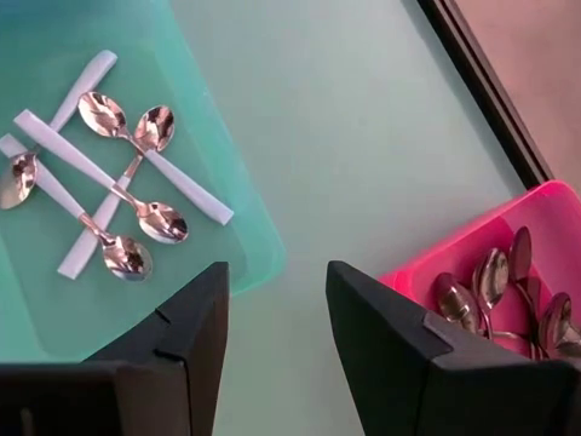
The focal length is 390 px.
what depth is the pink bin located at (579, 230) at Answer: Approximately 36.7 centimeters.
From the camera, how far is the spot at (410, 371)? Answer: 6.6 centimeters from the camera.
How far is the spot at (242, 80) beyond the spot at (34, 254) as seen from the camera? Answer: Around 9.1 centimeters deeper.
